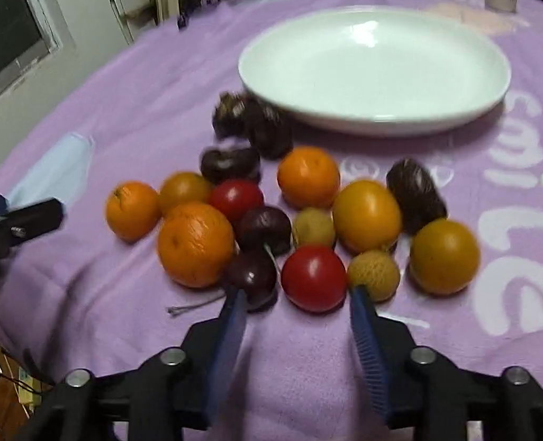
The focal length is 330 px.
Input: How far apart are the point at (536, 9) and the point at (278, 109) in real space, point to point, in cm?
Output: around 64.8 centimetres
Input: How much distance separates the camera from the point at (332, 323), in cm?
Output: around 14.9 centimetres
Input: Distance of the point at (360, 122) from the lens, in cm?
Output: around 19.3 centimetres
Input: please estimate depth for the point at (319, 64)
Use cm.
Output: around 30.2 centimetres
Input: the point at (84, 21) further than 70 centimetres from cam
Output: yep
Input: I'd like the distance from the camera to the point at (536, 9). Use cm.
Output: around 38.1 centimetres
